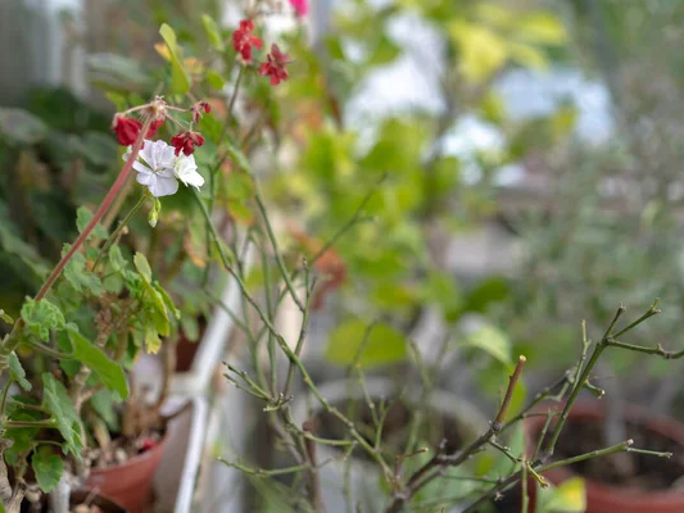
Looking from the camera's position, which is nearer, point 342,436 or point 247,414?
point 342,436

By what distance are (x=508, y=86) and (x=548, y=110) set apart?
0.51 meters

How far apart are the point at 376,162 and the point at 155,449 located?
0.60m

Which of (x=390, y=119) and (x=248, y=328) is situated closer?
(x=248, y=328)

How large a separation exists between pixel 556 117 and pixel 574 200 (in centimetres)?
23

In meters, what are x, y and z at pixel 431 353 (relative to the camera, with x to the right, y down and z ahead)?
(0.20, 0.22, 1.48)

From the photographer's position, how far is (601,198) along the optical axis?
3.64ft

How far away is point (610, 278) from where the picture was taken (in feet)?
3.28

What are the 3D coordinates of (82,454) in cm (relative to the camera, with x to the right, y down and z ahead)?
(-22, 17, 56)

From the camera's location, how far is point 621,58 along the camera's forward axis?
111cm

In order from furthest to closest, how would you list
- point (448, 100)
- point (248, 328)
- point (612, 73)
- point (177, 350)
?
1. point (448, 100)
2. point (612, 73)
3. point (177, 350)
4. point (248, 328)

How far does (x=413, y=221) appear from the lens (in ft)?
4.73

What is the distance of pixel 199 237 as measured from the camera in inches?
22.0

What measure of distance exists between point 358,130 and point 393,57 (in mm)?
165

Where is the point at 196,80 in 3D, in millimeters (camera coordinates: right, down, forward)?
(-124, -151, 563)

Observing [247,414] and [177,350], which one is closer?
[177,350]

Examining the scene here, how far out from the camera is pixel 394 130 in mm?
1143

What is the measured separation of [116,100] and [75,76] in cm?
50

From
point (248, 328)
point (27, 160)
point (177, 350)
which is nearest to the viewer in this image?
point (248, 328)

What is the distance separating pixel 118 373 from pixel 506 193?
1.20 meters

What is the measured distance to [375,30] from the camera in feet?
4.09

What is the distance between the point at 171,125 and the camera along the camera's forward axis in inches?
20.1

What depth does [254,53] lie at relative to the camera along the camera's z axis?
0.57m
